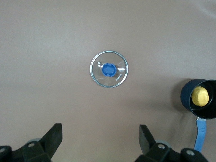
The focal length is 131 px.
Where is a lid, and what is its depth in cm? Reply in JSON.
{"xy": [109, 69], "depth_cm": 55.4}
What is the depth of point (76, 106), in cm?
63.7
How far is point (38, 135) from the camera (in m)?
0.662
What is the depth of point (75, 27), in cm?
58.7
